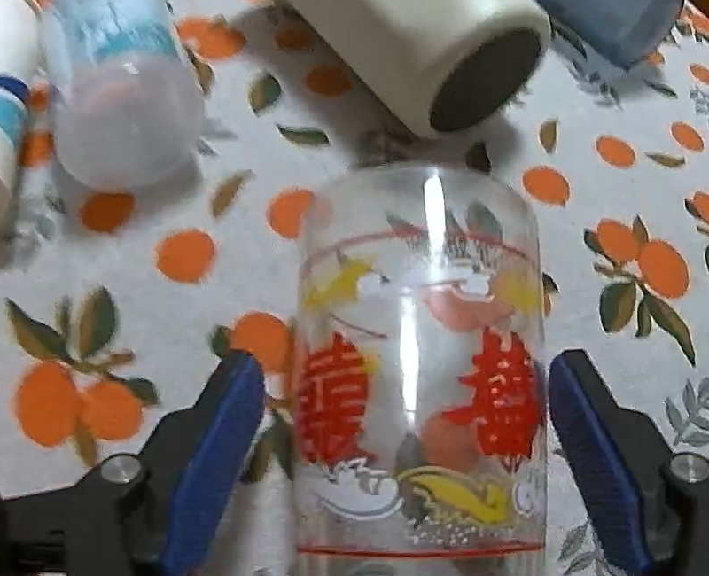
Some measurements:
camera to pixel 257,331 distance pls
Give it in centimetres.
17

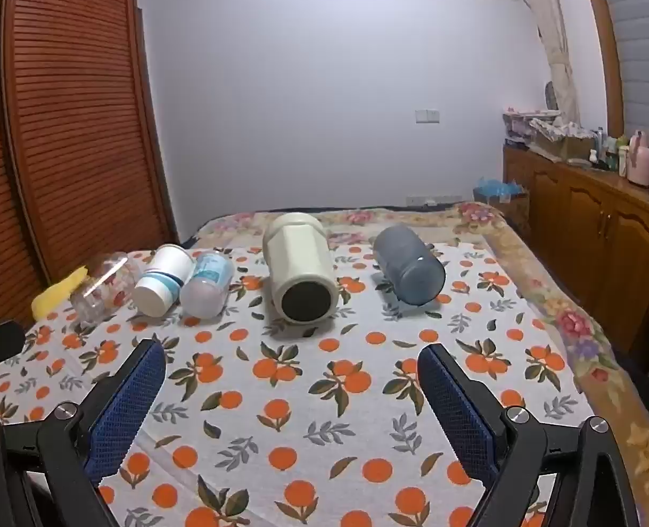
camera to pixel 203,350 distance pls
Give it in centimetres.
32

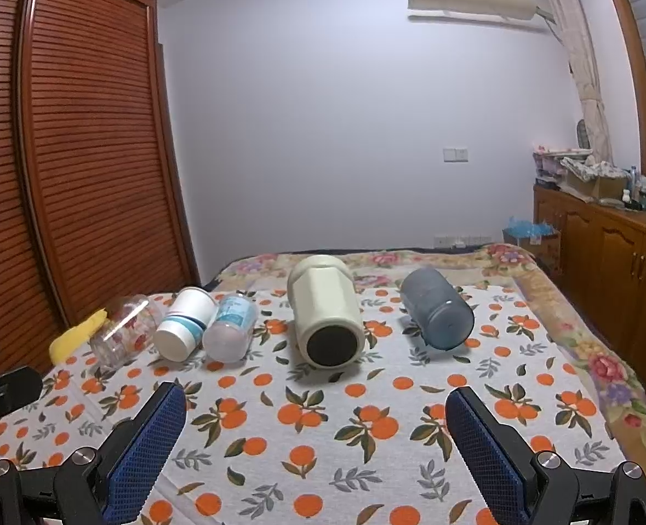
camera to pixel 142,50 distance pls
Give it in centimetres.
108

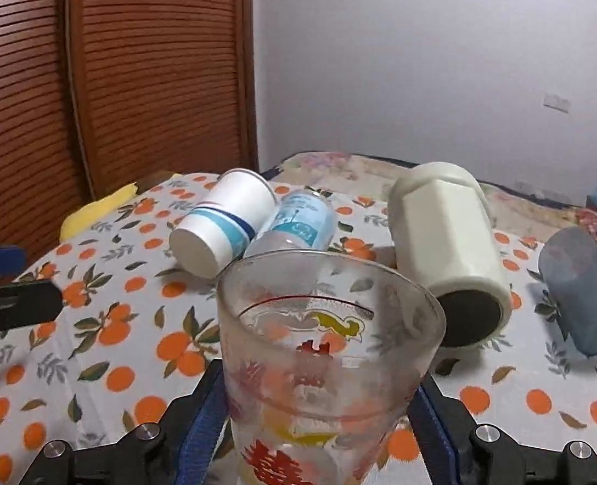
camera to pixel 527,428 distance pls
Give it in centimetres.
14

